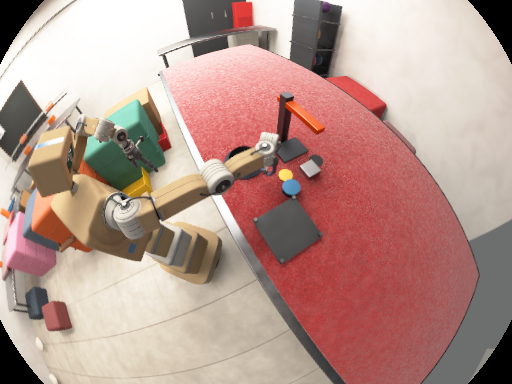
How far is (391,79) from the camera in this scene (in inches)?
60.36

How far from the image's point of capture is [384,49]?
131.1 centimetres

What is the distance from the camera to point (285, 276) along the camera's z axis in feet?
2.24

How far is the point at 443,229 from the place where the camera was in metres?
0.70

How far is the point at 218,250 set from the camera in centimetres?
148.1

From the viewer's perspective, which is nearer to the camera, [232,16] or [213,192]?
[213,192]

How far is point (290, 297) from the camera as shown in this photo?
639 millimetres

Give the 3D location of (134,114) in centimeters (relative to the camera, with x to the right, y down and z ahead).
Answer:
(-134.4, -85.7, 144.2)

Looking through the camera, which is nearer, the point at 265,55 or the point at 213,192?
the point at 213,192

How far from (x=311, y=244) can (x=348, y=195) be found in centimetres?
35.3

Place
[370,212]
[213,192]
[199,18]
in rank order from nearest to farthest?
[213,192], [370,212], [199,18]

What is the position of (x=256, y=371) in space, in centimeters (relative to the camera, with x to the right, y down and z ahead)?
(0.5, 170.1, 99.7)

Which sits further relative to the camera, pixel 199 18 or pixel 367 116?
pixel 199 18

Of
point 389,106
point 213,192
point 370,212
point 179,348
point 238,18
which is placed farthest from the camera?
point 238,18

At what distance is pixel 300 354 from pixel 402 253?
51.74 inches

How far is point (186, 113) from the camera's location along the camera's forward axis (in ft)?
3.98

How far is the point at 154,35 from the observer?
2.34 meters

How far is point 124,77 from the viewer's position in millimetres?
2740

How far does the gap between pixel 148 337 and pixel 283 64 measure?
11.287 ft

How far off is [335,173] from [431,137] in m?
2.12

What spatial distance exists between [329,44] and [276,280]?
3.24 metres

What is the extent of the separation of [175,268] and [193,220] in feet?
2.36

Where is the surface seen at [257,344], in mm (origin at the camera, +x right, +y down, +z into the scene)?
(14, 1403, 1149)
